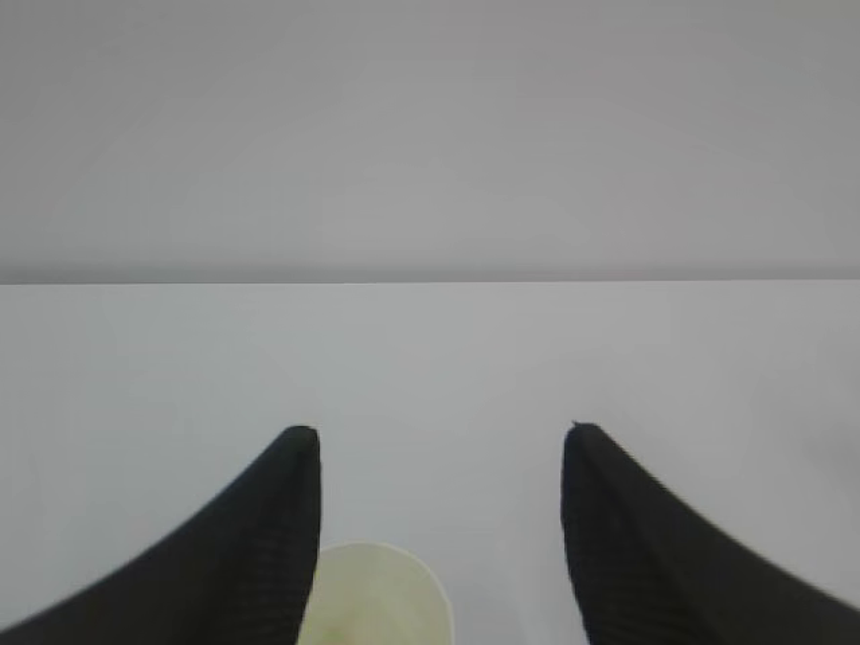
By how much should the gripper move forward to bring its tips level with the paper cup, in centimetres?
Along the gripper's pointing direction, the paper cup lies ahead of the fingertips by 11.1 cm.
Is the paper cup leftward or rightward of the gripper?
In the photo, the paper cup is found to the left of the gripper.
